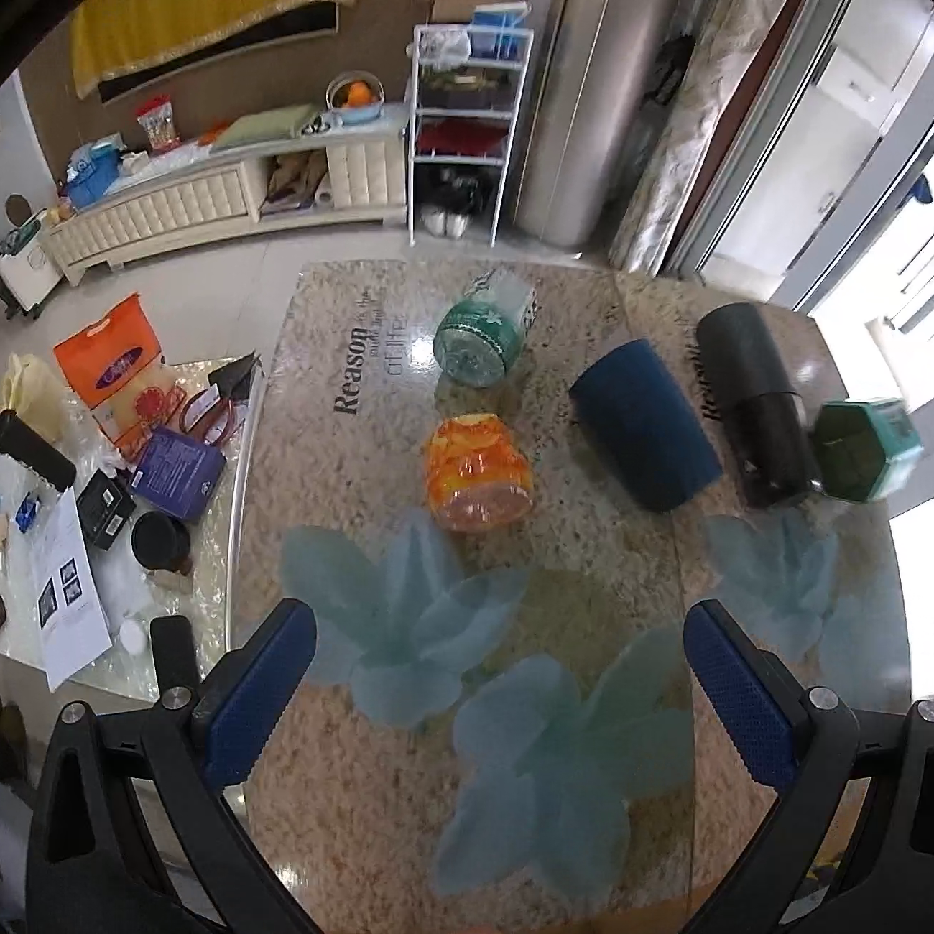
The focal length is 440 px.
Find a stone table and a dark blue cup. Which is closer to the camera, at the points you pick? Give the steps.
Stone table: at (343, 775), depth ≈ 22.3 cm
Dark blue cup: at (644, 424), depth ≈ 28.3 cm
Comparison: 22.3 < 28.3
Closer to the camera: stone table
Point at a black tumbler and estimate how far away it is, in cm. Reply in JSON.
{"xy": [761, 403], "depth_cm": 30.5}
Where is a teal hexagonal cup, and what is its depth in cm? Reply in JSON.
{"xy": [866, 449], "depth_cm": 29.2}
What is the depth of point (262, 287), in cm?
125.6
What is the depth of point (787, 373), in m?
0.309
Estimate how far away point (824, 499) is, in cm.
35.5
